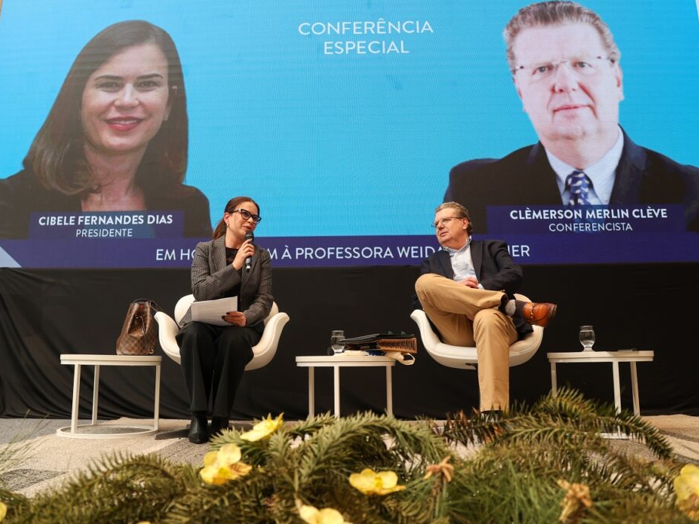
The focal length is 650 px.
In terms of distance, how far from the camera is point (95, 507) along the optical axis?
34cm

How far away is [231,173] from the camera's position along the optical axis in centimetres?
450

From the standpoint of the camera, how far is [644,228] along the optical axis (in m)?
4.29

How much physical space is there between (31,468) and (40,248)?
2.59 m

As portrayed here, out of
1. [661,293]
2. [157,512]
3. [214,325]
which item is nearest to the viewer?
[157,512]

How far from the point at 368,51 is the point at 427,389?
2.41 metres

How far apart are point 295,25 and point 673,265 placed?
307cm

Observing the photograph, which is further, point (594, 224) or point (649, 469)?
point (594, 224)

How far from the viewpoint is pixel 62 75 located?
4.77 m

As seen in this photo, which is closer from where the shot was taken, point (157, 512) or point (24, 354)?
point (157, 512)

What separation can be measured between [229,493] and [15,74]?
17.4ft

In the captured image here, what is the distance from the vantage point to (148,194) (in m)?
4.52

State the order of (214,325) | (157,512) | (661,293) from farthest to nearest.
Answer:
(661,293) > (214,325) > (157,512)

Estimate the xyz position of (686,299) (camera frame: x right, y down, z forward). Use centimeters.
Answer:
(213, 24, 409)

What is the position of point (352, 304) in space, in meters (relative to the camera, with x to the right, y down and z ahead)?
(0.02, 0.27, 4.11)

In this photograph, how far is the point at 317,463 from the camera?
333mm

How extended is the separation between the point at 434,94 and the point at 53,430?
3218mm

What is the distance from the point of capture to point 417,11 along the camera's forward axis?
4.70 meters

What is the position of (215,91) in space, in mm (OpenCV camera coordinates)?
(-959, -1221, 4661)

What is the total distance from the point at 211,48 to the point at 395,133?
4.90 feet

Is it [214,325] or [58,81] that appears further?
[58,81]

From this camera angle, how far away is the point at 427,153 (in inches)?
176

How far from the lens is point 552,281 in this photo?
4.10 meters
